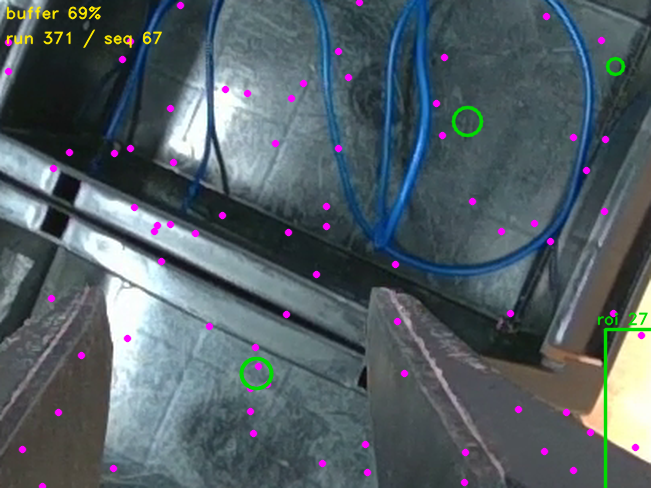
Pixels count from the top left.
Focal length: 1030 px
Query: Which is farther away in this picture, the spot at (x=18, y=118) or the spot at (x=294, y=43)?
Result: the spot at (x=294, y=43)
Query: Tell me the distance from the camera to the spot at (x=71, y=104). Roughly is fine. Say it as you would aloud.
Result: thirty centimetres
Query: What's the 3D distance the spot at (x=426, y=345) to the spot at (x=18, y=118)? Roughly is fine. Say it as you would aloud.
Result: eighteen centimetres
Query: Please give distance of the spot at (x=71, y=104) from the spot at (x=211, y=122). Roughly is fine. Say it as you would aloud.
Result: five centimetres
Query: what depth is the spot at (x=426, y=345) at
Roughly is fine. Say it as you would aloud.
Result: twelve centimetres
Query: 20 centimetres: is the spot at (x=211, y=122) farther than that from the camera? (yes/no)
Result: yes
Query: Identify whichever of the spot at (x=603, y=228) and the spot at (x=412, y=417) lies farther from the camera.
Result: the spot at (x=603, y=228)
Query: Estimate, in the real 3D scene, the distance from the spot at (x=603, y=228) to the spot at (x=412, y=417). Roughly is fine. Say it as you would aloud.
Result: eighteen centimetres
